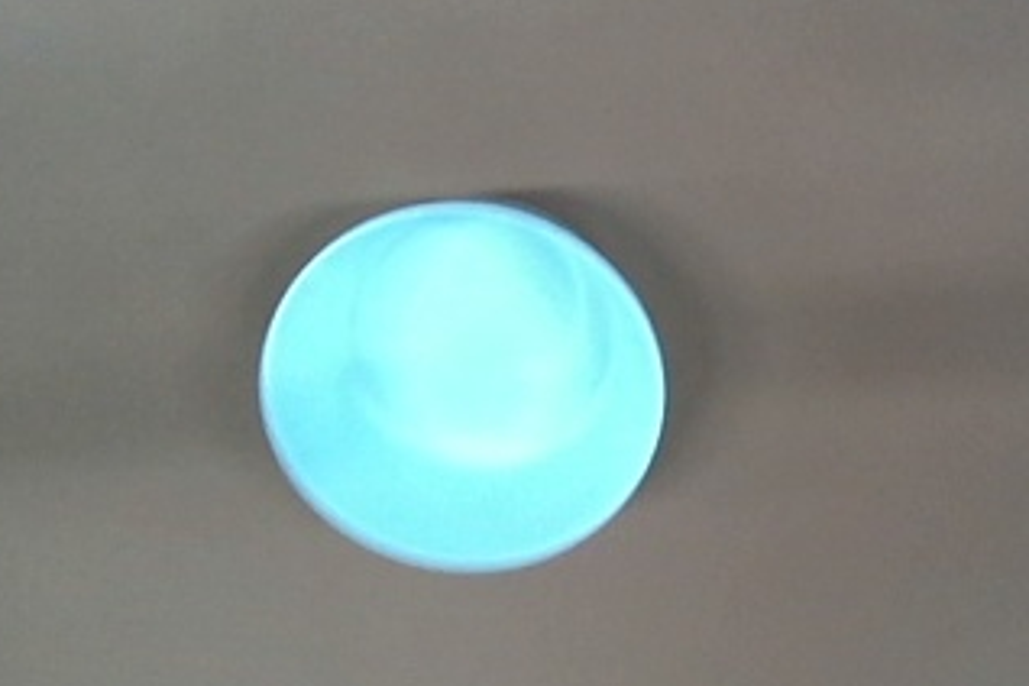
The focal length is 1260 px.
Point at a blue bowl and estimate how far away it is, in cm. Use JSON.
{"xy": [464, 386], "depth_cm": 42.3}
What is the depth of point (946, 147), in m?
0.401
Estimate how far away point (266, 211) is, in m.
0.399
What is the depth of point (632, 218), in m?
0.406
